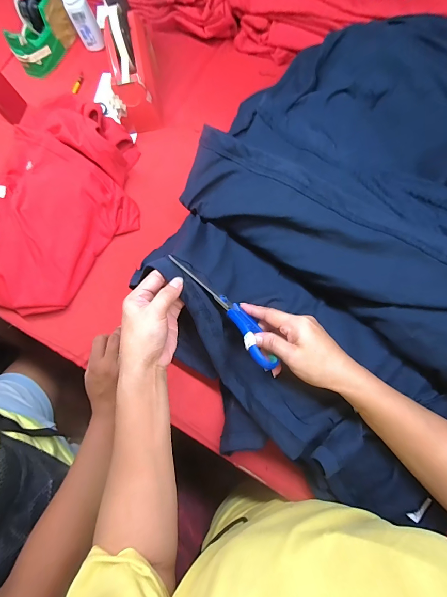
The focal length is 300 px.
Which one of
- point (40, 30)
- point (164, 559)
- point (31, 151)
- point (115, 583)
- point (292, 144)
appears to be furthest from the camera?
point (40, 30)

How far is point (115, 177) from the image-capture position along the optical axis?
55.4 centimetres

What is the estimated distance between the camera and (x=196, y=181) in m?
0.44

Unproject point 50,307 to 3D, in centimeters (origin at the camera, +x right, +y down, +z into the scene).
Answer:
(-29.4, 1.6, 51.3)

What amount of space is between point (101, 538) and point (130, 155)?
0.60 metres

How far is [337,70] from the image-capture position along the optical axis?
0.45 m

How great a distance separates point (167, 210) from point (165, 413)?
372mm

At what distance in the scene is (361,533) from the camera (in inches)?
9.72

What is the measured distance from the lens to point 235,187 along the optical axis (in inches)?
16.18

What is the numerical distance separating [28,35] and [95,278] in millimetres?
559

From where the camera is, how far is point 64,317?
51.9 cm

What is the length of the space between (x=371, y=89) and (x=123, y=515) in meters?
0.61

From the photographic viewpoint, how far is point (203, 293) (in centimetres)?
35.6

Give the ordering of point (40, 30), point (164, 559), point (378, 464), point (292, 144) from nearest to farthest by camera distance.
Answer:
point (164, 559)
point (378, 464)
point (292, 144)
point (40, 30)

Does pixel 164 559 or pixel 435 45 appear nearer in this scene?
pixel 164 559

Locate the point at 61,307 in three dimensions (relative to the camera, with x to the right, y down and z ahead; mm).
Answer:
(-278, 16, 518)

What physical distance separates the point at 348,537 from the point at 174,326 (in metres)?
0.27

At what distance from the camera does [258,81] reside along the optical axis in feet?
1.95

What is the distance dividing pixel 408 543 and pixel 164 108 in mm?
744

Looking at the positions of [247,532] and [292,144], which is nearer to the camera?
[247,532]

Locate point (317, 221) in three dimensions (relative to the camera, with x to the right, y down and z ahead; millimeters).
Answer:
(111, -90, 350)

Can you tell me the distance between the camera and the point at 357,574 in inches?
8.30

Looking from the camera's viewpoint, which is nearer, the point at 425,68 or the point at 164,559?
the point at 164,559
